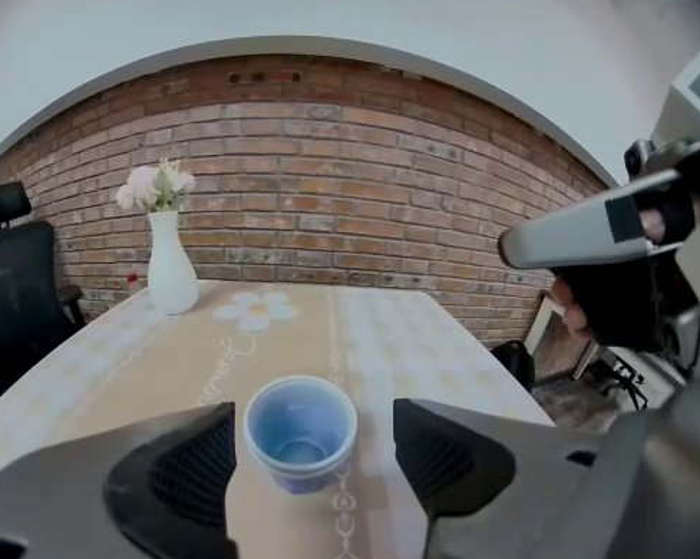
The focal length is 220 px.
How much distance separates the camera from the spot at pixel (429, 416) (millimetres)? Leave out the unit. 66
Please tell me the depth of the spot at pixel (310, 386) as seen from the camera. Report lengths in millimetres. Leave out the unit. 153
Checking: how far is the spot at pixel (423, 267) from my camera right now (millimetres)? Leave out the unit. 808
